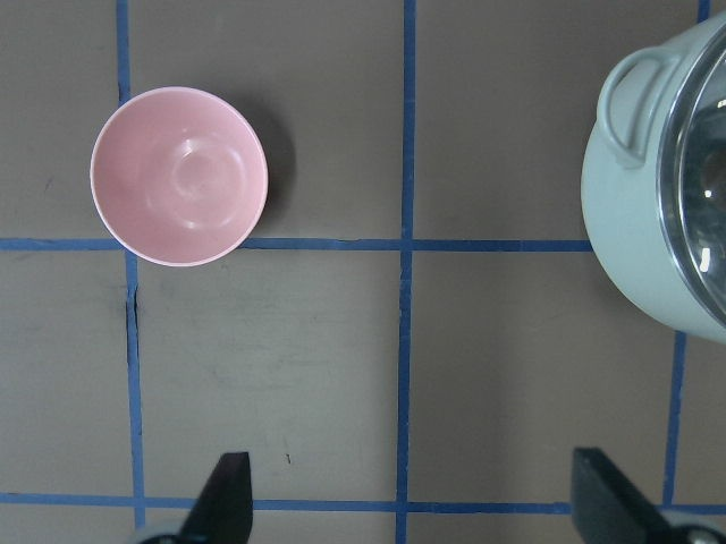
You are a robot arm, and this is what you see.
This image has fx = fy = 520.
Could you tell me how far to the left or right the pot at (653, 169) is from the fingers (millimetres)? Right 160 millimetres
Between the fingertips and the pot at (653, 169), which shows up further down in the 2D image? The fingertips
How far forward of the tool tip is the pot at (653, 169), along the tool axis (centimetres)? Around 16.4 centimetres
